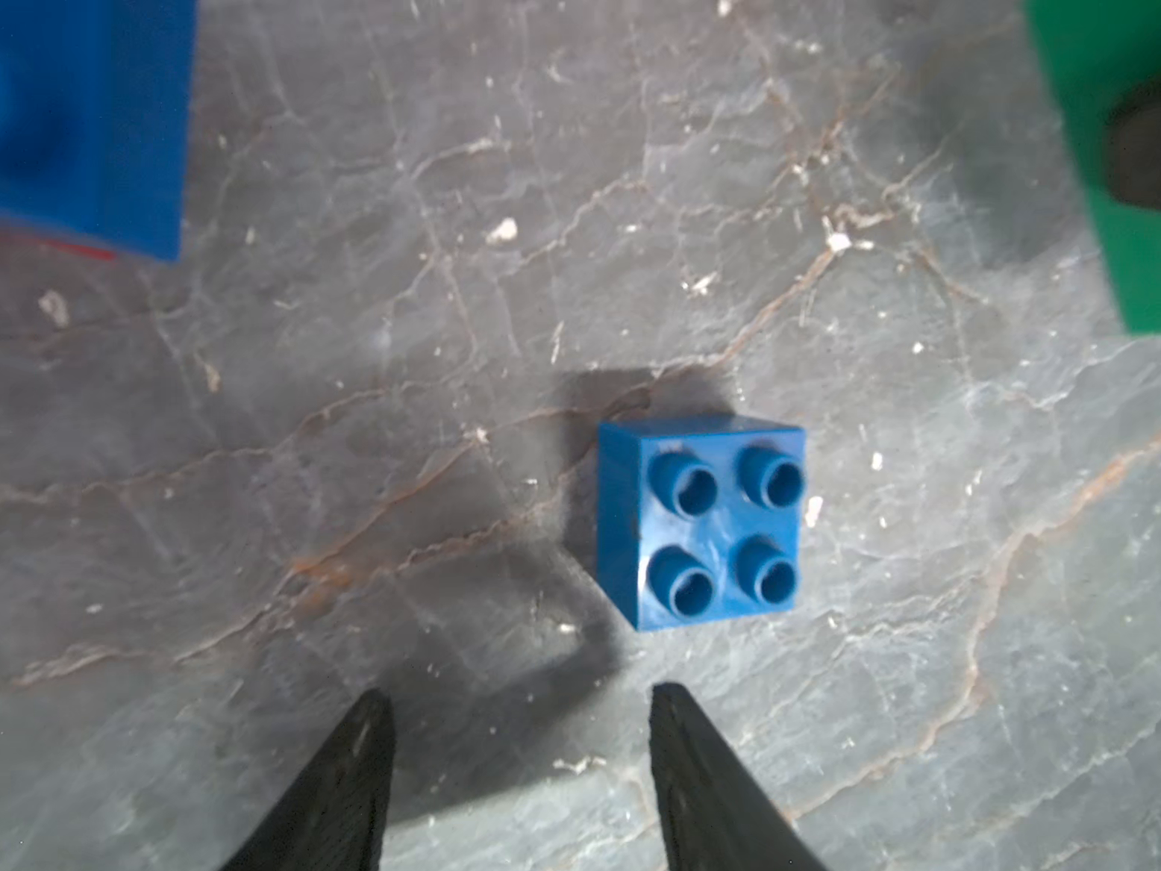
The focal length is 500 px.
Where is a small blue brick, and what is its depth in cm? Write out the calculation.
Location: (702, 483)
Opposite edges: (598, 522), (798, 525)
Size in the image = √((798 − 598)² + (525 − 522)²) = 200 px
True size ≈ 3.5 cm
Depth = focal length × true size / size in the image = 500 × 3.5 / 200 = 8.8 cm
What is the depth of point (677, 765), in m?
0.079
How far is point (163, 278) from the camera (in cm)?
7.9
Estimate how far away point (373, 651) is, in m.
0.095
